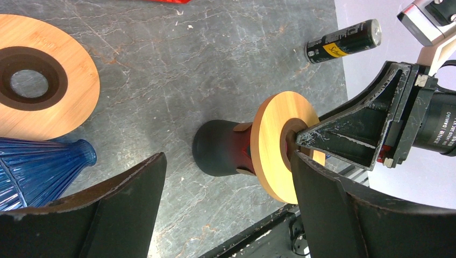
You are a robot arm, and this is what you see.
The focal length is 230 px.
(1) If you want to line up with the separate blue ribbed cone, is it a left or a right move?
Solution: To center on the separate blue ribbed cone, the arm must translate left.
(2) Quick sanity check: is the black cylinder at (436, 136) closer than 30 centimeters to the end effector tips?
Solution: yes
(3) My fingers vs the can at (356, 38): how far apart, left to right?
Solution: The left/right displacement of the can at (356, 38) relative to the tool tip is 25.3 centimeters to the right.
(4) How far off is the separate blue ribbed cone from whoever took this picture?
Solution: The separate blue ribbed cone appears at a camera distance of 20.4 centimeters.
